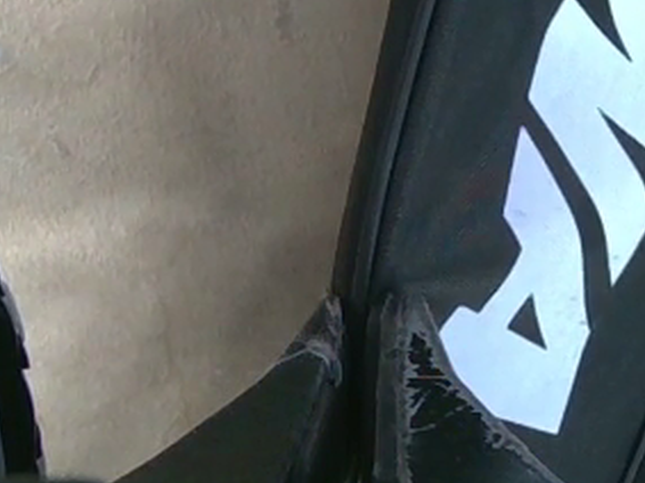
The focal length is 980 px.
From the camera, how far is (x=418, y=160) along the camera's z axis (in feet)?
0.534

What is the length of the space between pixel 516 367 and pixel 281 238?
55 mm

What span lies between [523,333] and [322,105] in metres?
0.062

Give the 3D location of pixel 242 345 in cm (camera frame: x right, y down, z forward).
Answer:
(-1.5, 2.0, 20.1)

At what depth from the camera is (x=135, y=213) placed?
18.4 centimetres

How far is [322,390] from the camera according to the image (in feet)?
0.358

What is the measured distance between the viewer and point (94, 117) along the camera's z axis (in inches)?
6.92

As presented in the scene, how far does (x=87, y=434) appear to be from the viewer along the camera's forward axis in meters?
0.198

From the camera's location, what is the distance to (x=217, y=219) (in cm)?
19.0

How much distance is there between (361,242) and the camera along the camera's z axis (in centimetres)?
15.7

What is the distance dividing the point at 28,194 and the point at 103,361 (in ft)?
0.118

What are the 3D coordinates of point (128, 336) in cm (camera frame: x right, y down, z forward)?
(-3.6, 1.7, 19.3)

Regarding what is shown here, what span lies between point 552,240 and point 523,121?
2.8cm

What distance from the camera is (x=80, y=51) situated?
0.561ft

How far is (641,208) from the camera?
20.7cm

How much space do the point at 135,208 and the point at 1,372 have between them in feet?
0.161

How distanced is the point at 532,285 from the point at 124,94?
0.289ft

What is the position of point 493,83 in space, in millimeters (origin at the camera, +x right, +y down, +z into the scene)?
(31, -29, 174)
